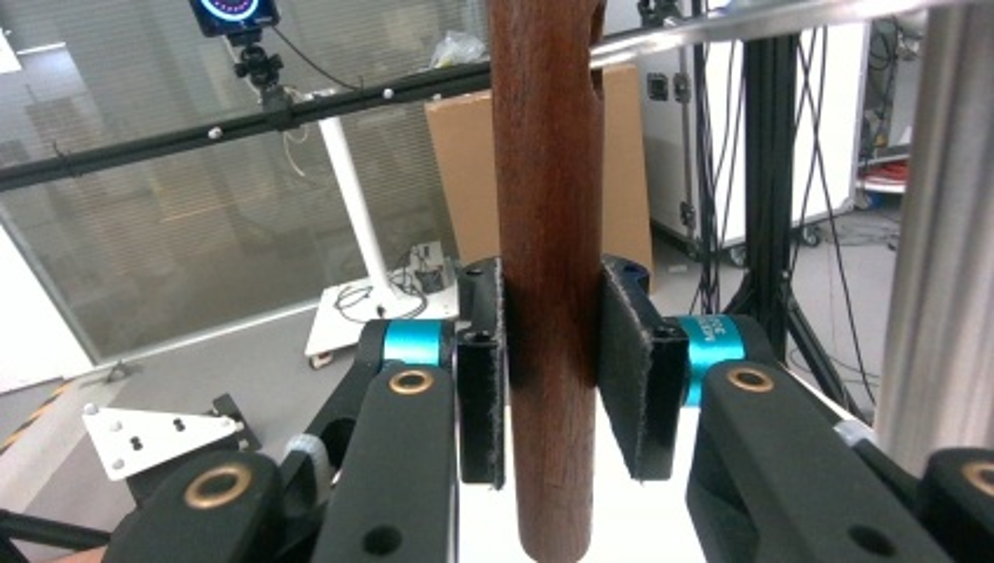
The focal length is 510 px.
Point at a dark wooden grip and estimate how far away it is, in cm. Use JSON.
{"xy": [542, 31], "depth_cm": 7.7}
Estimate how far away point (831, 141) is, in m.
2.141
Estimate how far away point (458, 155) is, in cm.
184.5
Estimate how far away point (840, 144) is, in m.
2.156
